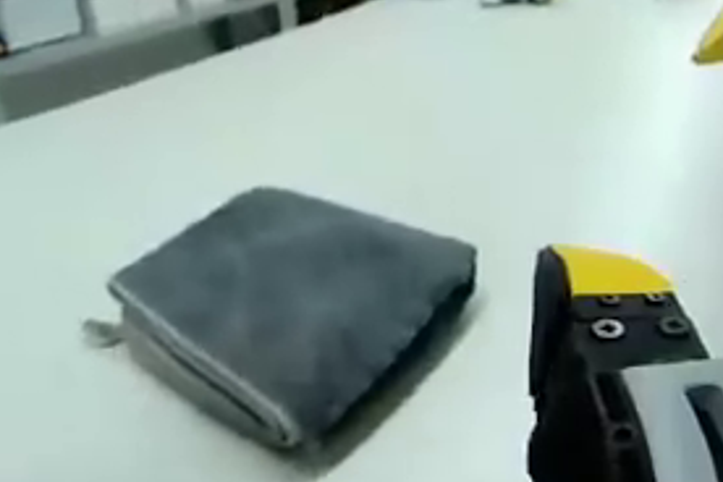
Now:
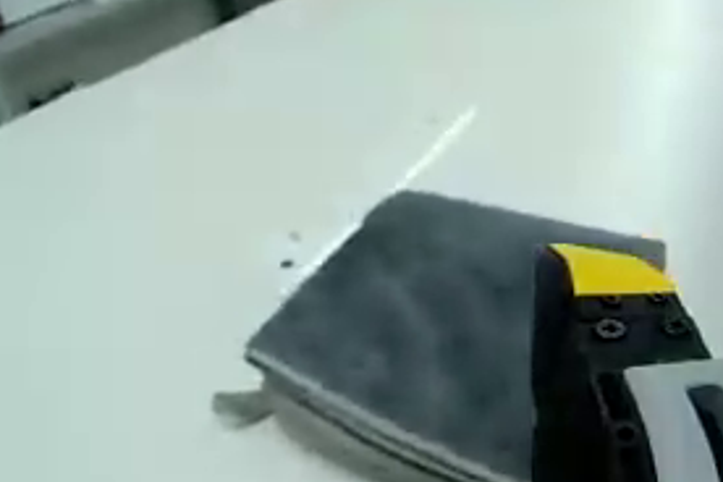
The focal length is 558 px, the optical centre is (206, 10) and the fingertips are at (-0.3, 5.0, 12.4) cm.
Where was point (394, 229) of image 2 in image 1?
[249, 209]
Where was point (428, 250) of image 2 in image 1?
[269, 225]
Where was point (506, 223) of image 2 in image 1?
[336, 215]
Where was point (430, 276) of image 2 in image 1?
[266, 243]
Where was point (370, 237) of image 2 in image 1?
[230, 213]
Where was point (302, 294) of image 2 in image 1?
[166, 249]
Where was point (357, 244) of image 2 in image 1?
[219, 217]
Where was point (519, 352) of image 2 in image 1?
[312, 305]
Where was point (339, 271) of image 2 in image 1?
[199, 235]
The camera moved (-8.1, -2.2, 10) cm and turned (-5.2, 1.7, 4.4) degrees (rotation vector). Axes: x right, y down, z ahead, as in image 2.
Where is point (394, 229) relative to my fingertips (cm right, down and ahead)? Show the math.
Same point in image 1: (249, 209)
Lens distortion: too large to triangulate
Depth ≈ 30.1 cm
Right of the camera ≈ 11.2 cm
Down from the camera ≈ 13.0 cm
From the fingertips = (right, down, depth) - fingertips = (11.2, 13.0, 30.1) - (-0.3, 5.0, 12.4) = (11.5, 8.0, 17.7) cm
Is that point where the fingertips would close? no
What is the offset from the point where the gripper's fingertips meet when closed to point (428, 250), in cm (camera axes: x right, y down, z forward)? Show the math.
Same point in image 1: (269, 225)
Lens distortion: too large to triangulate
Depth ≈ 27.5 cm
Right of the camera ≈ 12.5 cm
Down from the camera ≈ 13.5 cm
From the fingertips = (right, down, depth) - fingertips = (12.5, 13.5, 27.5) - (-0.3, 5.0, 12.4) = (12.8, 8.5, 15.1) cm
Is that point where the fingertips would close? no
